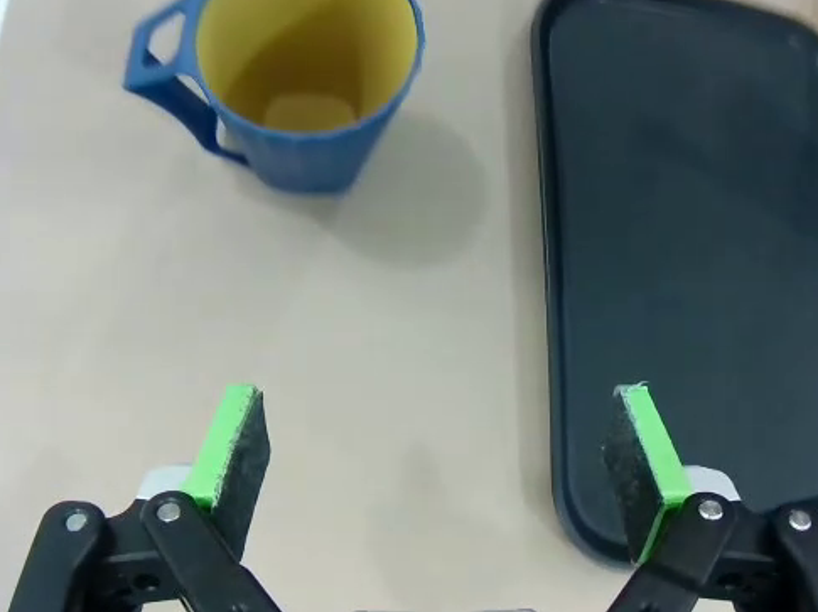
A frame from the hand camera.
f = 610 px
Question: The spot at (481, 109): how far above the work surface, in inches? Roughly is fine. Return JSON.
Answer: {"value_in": 0}

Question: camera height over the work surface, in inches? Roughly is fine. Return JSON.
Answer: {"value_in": 12}

